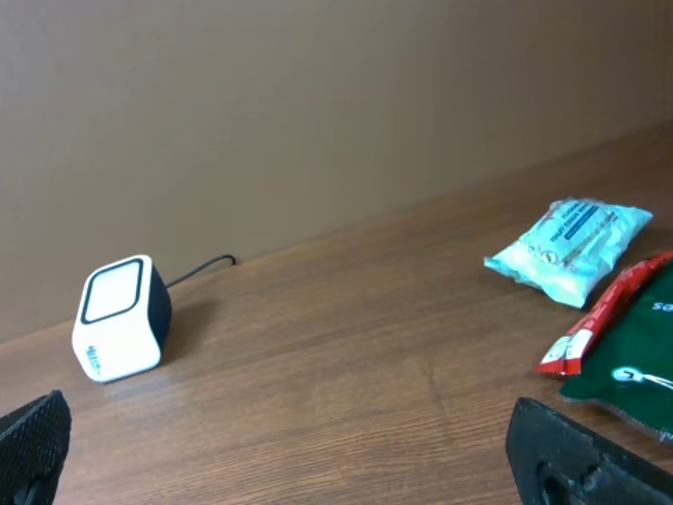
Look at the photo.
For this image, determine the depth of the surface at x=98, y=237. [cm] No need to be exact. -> 60 cm
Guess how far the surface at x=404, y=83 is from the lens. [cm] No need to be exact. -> 56 cm
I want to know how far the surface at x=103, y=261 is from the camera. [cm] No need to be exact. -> 62 cm
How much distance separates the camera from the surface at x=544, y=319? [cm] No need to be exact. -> 37 cm
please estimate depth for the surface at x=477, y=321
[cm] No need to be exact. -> 39 cm
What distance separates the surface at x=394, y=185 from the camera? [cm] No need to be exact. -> 62 cm
